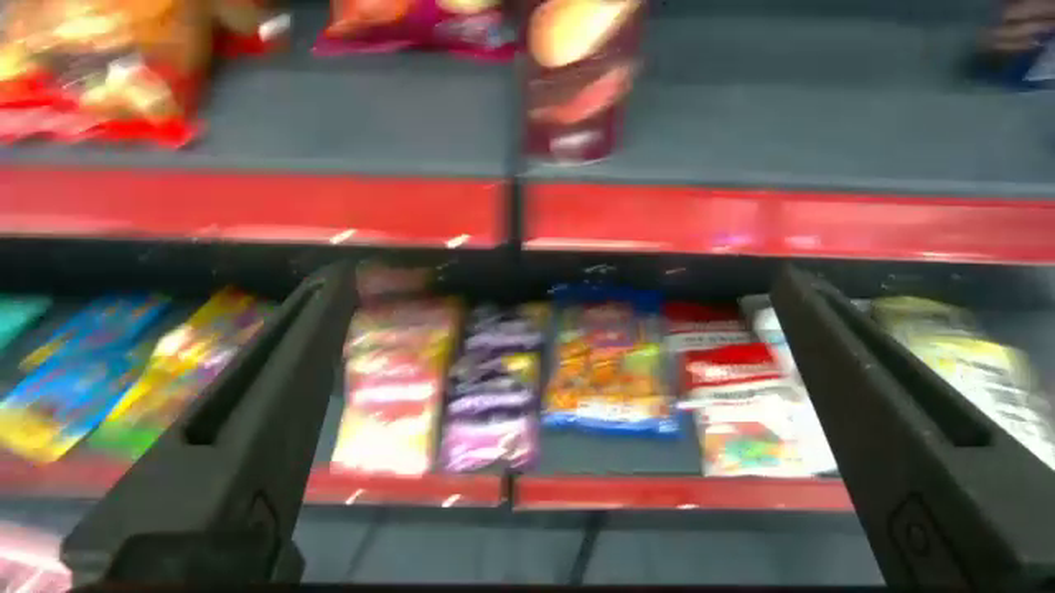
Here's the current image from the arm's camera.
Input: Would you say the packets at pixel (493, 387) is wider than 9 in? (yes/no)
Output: no
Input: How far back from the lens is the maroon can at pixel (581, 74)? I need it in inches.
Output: I'd say 11.6 in.
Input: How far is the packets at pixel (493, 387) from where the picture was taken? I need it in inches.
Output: Close to 27.0 in.
